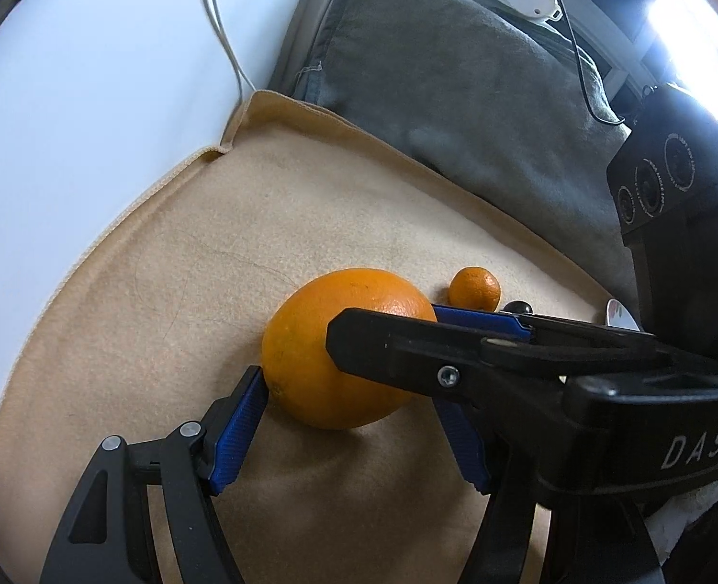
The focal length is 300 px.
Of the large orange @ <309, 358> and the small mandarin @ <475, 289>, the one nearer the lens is the large orange.
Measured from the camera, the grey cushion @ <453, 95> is 20.9 cm away.
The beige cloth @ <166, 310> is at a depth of 12.1 cm.
